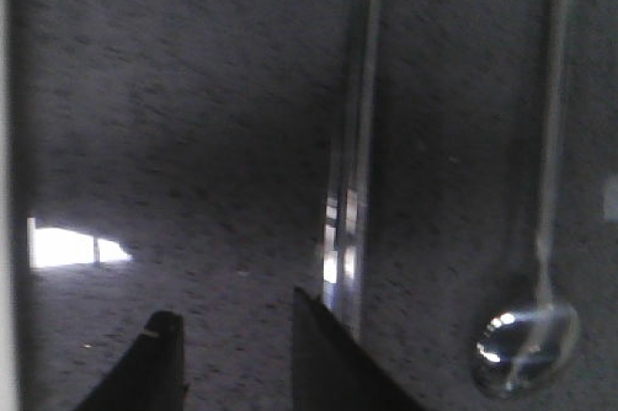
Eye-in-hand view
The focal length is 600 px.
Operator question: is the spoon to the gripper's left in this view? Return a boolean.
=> False
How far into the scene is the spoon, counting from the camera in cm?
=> 21.7 centimetres.
